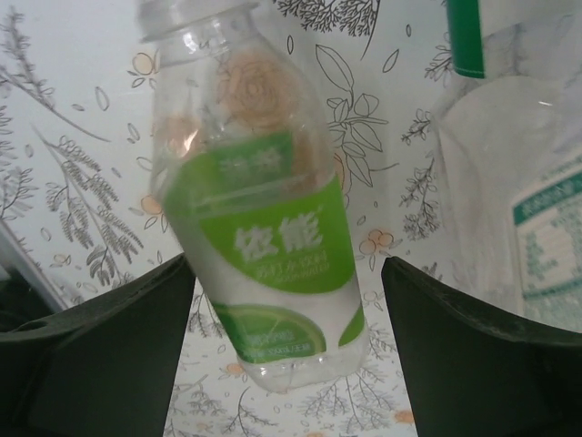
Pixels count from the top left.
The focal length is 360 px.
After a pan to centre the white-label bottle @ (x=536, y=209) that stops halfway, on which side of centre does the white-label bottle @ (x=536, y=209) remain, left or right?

right

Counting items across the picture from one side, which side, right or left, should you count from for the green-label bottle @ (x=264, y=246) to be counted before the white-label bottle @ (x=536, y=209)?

left

